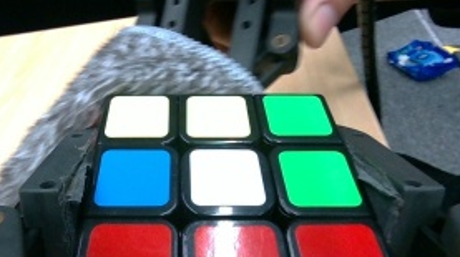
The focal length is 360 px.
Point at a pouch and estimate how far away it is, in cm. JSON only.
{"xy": [112, 68], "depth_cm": 12.0}
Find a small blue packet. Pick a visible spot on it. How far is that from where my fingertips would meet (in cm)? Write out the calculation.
Where the fingertips would meet: pixel (221, 165), depth ≈ 11.2 cm
Small blue packet: pixel (424, 58), depth ≈ 127.6 cm
Forward = object depth - fingertip depth = 127.6 - 11.2 = 116.4 cm
Right of the fingertips ≈ 82.8 cm
Down from the fingertips ≈ -36.2 cm
Distance = sqrt(forward^2 + right^2 + down^2) = sqrt(116.4^2 + 82.8^2 + (-36.2)^2) = 147.4 cm
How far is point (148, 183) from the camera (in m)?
0.081
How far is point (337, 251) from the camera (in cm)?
7.2
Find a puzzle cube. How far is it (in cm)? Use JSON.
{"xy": [236, 201], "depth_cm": 7.9}
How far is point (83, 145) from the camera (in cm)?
8.9
